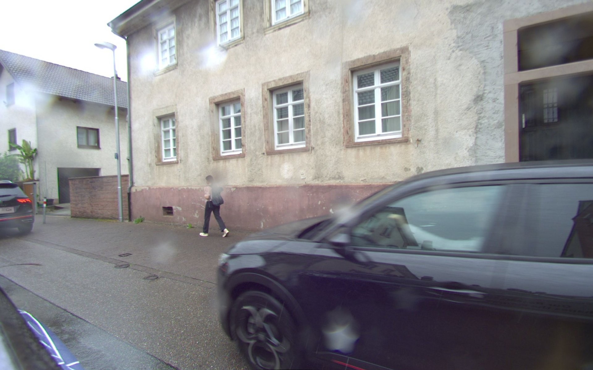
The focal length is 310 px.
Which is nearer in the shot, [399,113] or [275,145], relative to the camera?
[399,113]

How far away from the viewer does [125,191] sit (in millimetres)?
11552

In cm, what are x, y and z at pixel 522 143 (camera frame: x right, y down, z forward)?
(353, -60, 472)

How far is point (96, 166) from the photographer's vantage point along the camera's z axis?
793 inches

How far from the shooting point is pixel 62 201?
18.6m

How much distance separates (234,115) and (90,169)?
16.4m

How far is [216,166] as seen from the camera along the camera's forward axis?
8.60m

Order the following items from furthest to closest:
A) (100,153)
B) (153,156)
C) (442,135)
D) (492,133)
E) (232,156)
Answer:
(100,153) → (153,156) → (232,156) → (442,135) → (492,133)

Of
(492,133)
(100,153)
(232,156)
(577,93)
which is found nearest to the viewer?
(492,133)

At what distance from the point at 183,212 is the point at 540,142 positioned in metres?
8.99

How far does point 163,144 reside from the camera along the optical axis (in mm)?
10372

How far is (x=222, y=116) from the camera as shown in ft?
28.5

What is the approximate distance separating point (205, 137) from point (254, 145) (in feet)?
6.17

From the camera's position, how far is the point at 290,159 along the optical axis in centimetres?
716

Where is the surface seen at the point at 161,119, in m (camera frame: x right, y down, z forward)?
(-4.38, -2.10, 10.31)

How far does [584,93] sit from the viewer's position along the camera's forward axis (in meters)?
5.62

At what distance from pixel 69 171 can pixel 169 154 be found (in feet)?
42.7

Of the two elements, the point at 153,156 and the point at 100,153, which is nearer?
the point at 153,156

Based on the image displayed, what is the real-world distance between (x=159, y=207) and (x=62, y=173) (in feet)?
42.3

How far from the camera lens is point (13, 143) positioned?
1720cm

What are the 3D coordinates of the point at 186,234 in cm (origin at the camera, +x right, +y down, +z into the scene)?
(-300, 140, 879)

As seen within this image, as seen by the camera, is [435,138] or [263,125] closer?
[435,138]

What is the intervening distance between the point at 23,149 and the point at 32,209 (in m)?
11.8
